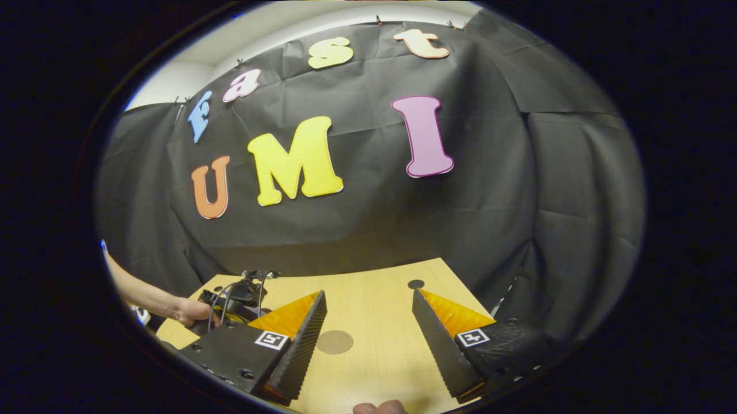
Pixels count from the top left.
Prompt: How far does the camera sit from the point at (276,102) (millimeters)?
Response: about 541 mm

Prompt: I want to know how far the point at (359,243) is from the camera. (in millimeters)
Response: about 618 mm

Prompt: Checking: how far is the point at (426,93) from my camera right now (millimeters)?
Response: about 491 mm

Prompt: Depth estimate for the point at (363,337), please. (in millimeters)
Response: about 330 mm

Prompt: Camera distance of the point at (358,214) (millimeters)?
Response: about 595 mm

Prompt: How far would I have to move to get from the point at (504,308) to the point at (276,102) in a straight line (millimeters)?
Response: about 1517 mm

